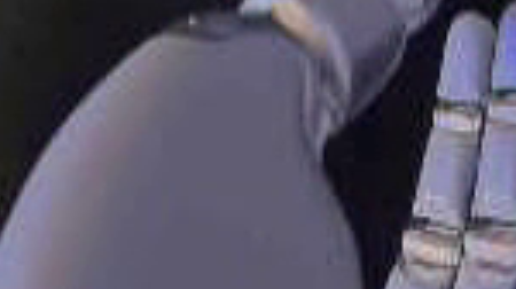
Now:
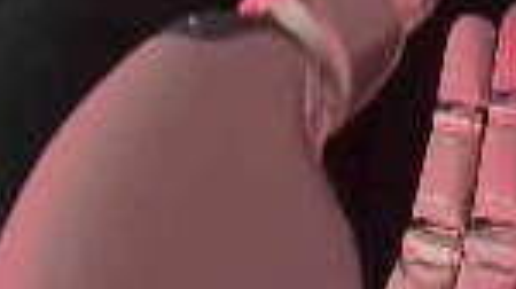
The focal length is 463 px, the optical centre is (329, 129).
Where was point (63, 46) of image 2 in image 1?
[64, 32]
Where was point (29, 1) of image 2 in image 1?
out of view
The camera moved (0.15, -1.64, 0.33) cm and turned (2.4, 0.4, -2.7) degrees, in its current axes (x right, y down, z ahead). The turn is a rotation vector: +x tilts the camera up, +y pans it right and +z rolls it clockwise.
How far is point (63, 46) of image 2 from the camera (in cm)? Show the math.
In image 1: (64, 32)
Lens distortion: too large to triangulate
Estimated depth: about 109.0 cm
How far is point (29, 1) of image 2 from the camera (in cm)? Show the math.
In image 1: out of view, so can't triangulate
Estimated depth: about 125.8 cm
